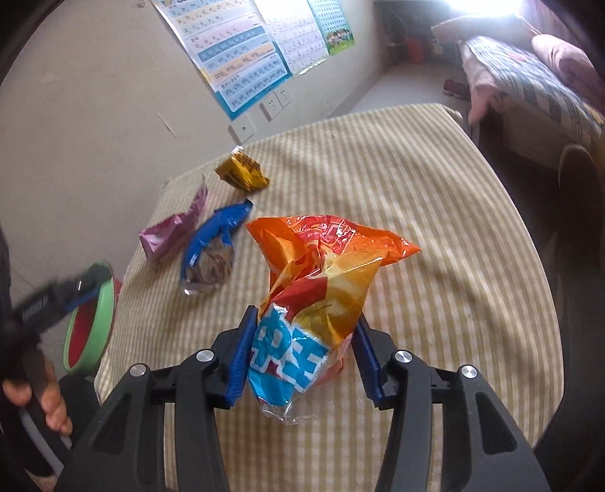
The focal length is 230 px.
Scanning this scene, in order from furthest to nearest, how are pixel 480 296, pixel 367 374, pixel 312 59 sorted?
pixel 312 59, pixel 480 296, pixel 367 374

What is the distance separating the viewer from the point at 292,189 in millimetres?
263

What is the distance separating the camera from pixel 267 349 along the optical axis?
0.089 metres

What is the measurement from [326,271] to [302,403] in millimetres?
106

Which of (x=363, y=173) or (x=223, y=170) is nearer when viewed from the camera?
(x=363, y=173)

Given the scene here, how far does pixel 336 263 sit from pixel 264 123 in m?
0.873

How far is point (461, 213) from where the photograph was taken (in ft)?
0.555

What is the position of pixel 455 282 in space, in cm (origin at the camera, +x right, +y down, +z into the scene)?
(11.3, 2.0, 14.4)

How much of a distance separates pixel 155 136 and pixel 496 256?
0.755 m

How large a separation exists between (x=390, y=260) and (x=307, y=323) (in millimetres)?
58

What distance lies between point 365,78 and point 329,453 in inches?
72.31

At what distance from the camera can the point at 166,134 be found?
0.524m

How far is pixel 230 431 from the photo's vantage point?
0.470 ft

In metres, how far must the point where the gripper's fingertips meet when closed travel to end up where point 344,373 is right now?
0.055

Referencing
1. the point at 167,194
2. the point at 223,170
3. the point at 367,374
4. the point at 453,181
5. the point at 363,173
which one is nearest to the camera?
the point at 367,374

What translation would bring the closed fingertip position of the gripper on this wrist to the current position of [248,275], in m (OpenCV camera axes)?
(-0.053, -0.017, 0.090)

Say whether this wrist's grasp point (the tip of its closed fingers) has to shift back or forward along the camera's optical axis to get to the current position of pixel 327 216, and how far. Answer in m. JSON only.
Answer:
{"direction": "forward", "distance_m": 0.022}

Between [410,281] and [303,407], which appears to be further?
[410,281]

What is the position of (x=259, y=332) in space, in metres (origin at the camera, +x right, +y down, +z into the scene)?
(-0.018, 0.033, 0.095)

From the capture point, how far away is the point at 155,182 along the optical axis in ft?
1.812

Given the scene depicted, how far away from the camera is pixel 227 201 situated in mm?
300

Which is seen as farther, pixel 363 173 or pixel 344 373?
pixel 363 173

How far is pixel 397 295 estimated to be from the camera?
0.520ft

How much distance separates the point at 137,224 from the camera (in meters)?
0.542

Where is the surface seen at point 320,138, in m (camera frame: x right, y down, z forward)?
(0.026, -0.167, 0.305)

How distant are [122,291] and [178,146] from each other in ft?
1.552

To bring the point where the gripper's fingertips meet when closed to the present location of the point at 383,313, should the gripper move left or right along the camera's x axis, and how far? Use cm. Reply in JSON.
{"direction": "right", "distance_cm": 5.7}
